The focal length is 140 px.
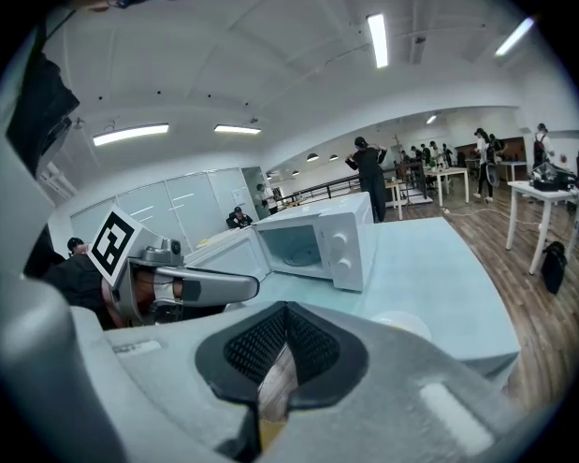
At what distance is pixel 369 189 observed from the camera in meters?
2.162

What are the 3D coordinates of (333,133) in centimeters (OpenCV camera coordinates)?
(106.6, -237.6, 292.3)

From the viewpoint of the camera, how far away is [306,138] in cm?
330.5

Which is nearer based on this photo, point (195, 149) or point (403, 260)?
point (403, 260)

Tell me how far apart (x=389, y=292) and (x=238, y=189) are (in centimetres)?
384.9

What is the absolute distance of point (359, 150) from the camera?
82.16 inches

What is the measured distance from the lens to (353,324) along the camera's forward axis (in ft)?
0.212

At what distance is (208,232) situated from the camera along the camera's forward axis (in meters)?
2.924

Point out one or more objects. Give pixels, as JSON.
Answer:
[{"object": "microwave", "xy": [324, 240]}]

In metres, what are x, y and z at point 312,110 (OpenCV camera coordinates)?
(0.589, -3.014, 2.858)

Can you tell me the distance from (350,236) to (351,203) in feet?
0.364

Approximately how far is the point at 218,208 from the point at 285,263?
314.1 centimetres

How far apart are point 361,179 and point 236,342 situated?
2.694m

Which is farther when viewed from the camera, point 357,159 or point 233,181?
point 233,181

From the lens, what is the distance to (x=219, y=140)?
3134mm

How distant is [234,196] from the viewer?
3460mm

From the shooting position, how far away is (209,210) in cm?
295.9

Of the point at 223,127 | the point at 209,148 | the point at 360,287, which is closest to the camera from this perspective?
the point at 360,287
